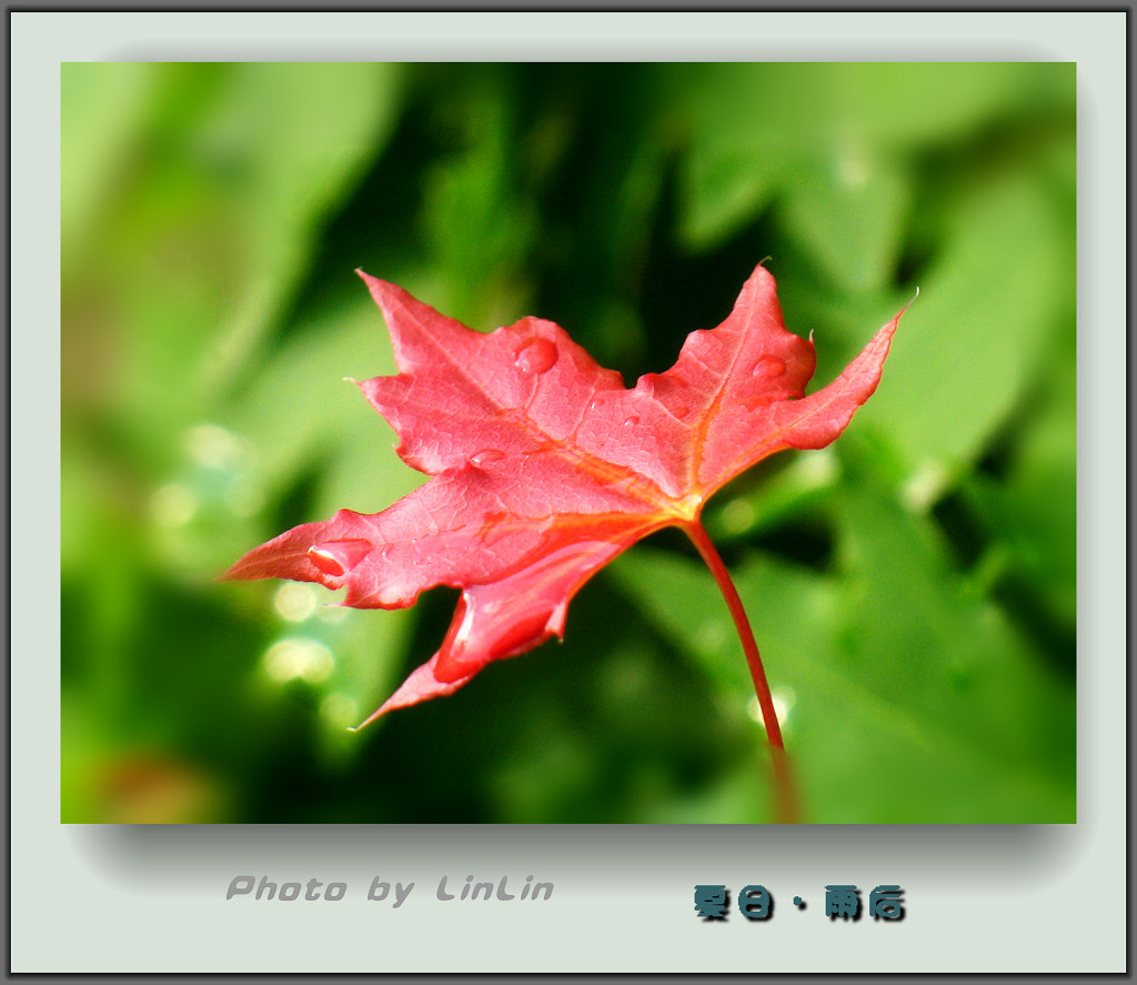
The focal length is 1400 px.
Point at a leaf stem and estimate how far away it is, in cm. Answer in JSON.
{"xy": [755, 671], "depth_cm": 13.2}
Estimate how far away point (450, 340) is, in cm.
14.6
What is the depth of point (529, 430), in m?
0.15
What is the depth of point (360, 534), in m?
0.14
